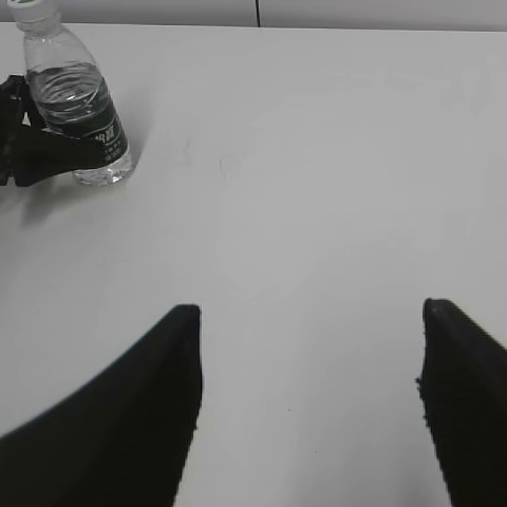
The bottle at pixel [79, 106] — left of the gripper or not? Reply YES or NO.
YES
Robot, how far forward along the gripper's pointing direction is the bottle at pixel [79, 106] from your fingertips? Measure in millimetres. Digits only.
326
